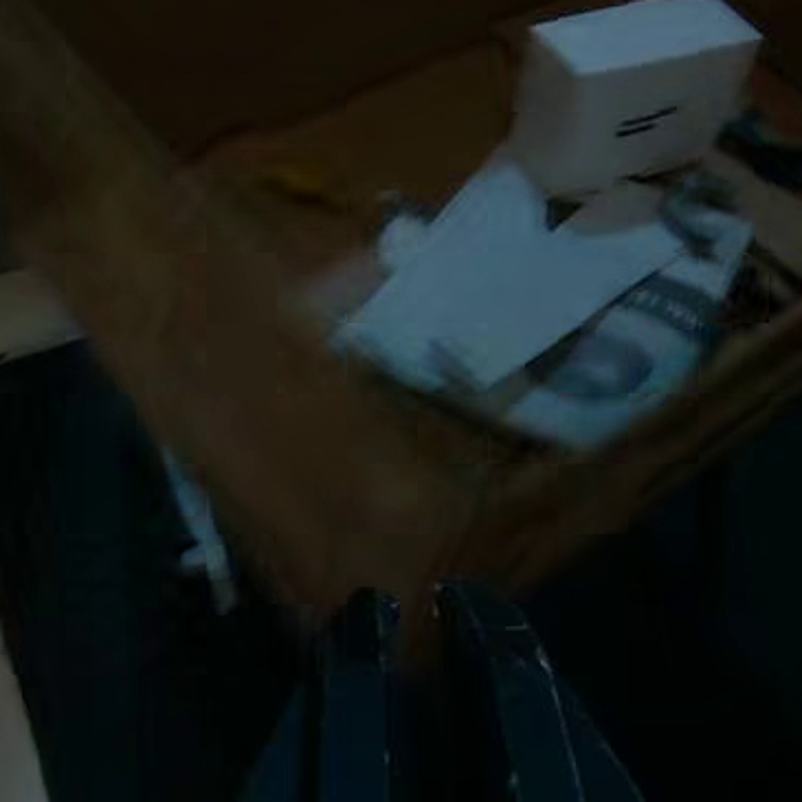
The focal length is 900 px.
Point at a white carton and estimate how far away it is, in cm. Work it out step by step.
Position in the image: (627, 86)
Endpoints: (515, 120), (751, 60)
Size in pixels = sqrt((751 - 515)^2 + (120 - 60)^2) = 244 px
Real size ≈ 11.6 cm
Depth = focal length * real size / size in pixels = 900 * 11.6 / 244 = 42.8 cm
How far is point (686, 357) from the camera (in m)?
0.399
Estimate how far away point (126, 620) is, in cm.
72.9
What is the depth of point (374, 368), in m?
0.381
